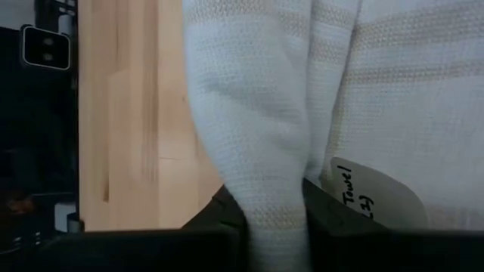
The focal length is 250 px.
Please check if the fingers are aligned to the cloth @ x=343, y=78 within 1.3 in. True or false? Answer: false
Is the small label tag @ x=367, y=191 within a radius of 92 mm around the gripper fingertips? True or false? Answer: true
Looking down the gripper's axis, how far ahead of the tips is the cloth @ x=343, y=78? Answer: about 0.5 cm
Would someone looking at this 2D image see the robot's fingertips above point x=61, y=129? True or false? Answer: false
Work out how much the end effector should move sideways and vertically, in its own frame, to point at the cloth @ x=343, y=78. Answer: right: 3.0 cm; up: 4.3 cm
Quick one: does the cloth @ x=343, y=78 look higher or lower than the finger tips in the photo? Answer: higher
